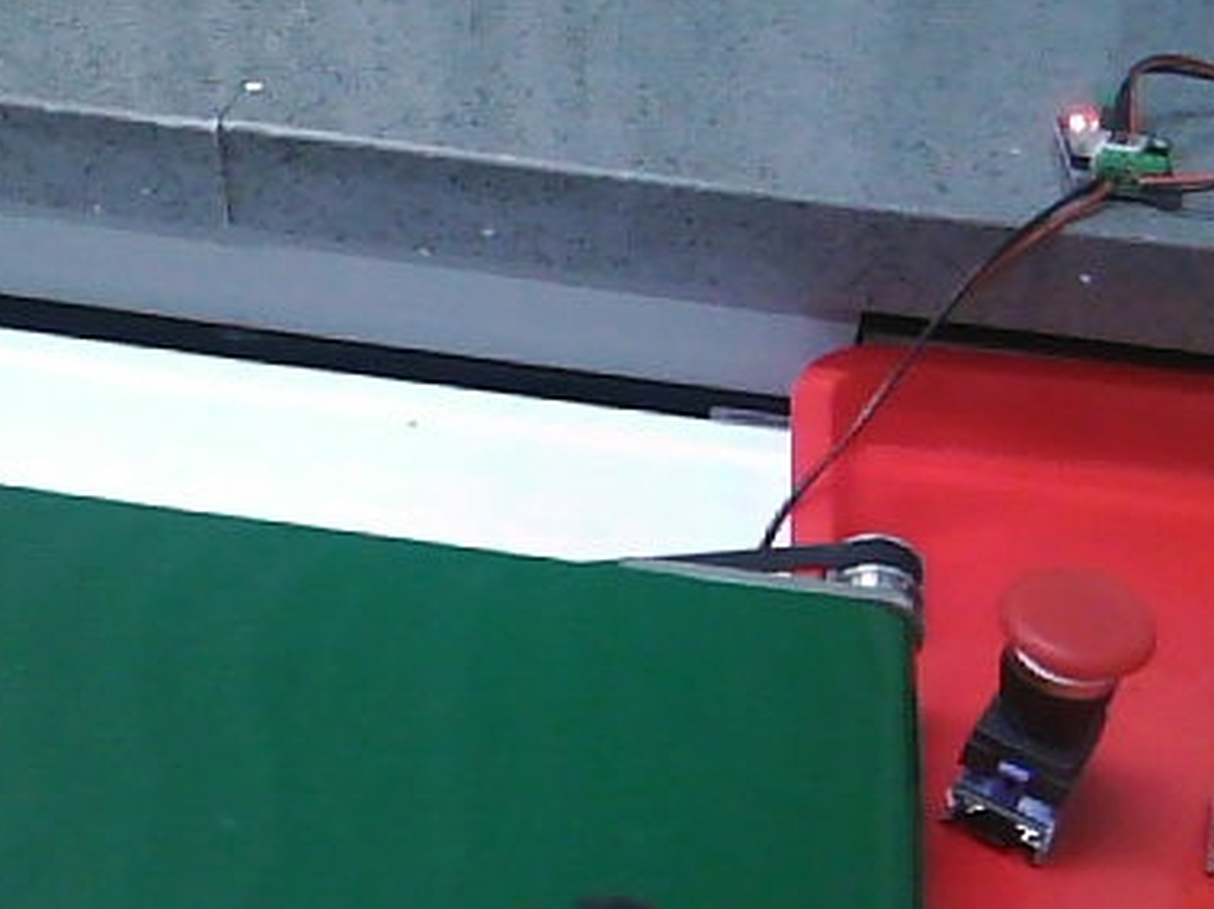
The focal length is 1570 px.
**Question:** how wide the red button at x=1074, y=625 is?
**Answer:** ~0.036m.

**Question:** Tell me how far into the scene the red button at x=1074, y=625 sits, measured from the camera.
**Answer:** ~0.386m.

